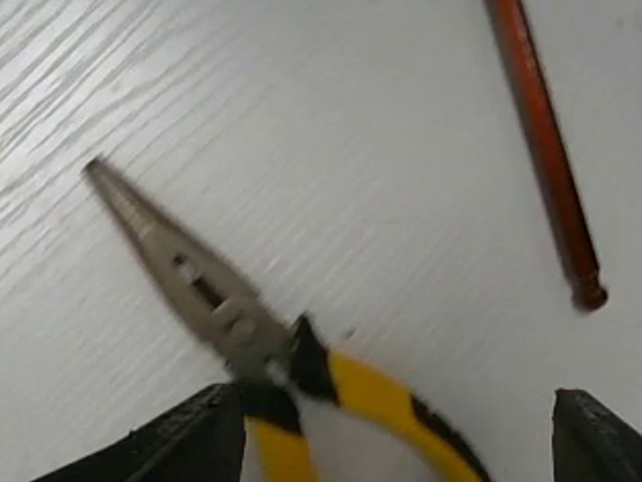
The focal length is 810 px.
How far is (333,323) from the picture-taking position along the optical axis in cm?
24.3

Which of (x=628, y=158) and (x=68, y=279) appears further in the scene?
(x=628, y=158)

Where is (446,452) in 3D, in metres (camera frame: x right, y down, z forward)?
(0.037, 0.063, 0.234)

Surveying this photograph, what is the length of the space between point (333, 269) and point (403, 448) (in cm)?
5.9

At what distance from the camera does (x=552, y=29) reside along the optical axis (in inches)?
10.17

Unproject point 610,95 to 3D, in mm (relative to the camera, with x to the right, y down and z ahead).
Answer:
(96, -48, 262)

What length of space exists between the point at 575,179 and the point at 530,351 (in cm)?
5.7

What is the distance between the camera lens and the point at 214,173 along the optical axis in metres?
0.238

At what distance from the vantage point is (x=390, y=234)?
24.7cm

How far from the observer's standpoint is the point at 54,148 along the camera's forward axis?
0.230 meters

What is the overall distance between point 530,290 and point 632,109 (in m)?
0.071

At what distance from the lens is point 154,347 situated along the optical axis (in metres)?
0.233

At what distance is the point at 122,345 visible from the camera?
9.12 inches

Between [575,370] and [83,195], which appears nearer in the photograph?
[83,195]

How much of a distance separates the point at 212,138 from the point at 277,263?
0.040 m

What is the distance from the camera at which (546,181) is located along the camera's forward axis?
253mm

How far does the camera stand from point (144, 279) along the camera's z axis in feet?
0.765

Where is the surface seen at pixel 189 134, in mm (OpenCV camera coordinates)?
(-36, -30, 237)

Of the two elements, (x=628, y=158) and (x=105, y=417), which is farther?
(x=628, y=158)

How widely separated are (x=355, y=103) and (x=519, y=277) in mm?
75

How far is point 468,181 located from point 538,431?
0.278 ft
